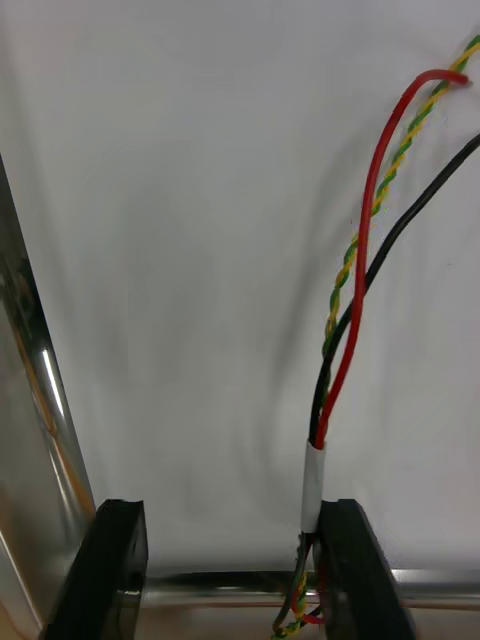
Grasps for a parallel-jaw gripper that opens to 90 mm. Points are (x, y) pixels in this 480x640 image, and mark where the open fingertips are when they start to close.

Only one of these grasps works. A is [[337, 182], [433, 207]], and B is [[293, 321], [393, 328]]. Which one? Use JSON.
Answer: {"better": "B", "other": "slips"}

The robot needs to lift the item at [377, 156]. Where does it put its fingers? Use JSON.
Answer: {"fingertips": [[296, 307], [397, 319]]}

